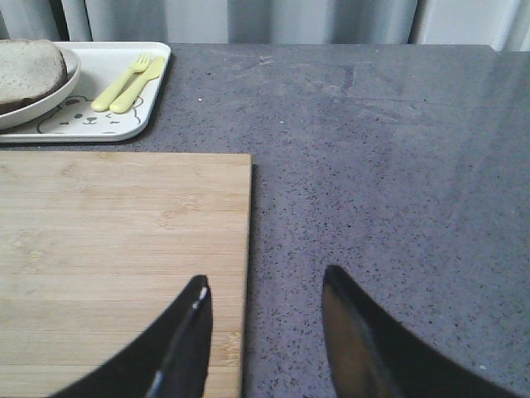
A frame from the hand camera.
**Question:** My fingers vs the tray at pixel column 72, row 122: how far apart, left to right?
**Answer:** left 228 mm

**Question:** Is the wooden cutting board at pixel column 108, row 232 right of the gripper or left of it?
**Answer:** left

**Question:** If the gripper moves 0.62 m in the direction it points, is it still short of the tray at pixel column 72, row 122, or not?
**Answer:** no

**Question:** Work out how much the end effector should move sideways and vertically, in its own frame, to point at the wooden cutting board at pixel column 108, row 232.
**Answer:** left 128 mm, then down 77 mm

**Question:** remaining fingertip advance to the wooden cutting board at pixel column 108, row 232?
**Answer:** 197 mm

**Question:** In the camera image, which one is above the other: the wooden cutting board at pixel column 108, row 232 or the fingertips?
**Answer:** the wooden cutting board at pixel column 108, row 232

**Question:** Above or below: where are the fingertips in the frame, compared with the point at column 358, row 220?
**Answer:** below

